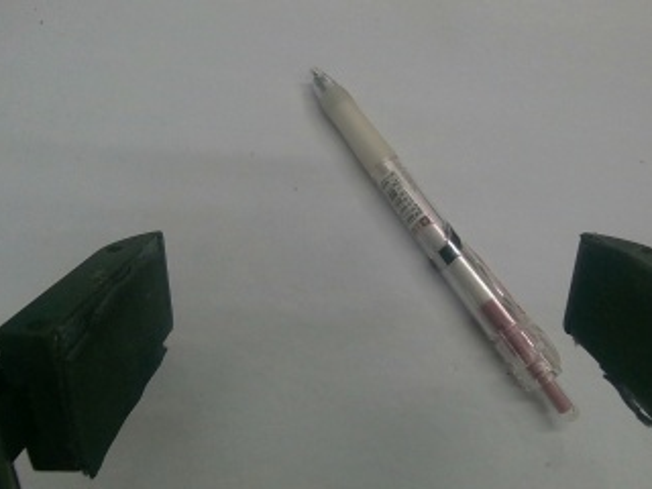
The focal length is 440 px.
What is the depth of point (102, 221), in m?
0.136
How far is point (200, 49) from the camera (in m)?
0.187
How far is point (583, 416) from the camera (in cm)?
13.2
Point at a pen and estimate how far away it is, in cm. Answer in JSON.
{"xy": [524, 347], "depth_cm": 13.0}
